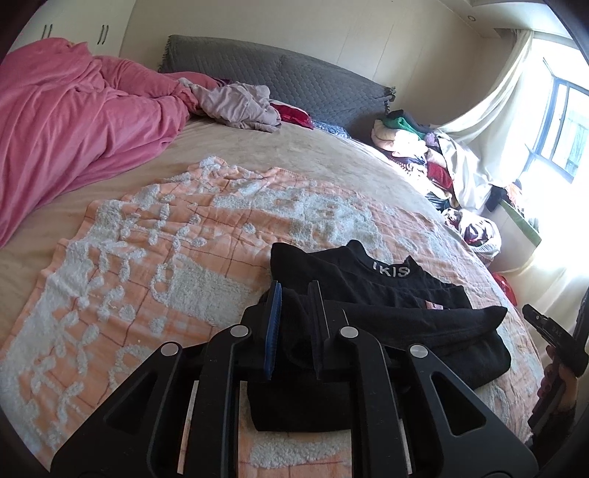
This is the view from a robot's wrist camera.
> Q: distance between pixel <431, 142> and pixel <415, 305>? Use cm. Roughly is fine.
176
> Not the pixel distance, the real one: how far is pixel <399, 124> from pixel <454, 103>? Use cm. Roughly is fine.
115
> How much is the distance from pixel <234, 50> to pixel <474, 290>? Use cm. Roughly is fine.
219
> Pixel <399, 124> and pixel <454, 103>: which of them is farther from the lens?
pixel <454, 103>
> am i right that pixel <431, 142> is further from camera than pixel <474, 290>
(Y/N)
Y.
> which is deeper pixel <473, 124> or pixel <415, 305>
pixel <473, 124>
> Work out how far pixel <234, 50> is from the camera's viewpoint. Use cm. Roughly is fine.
141
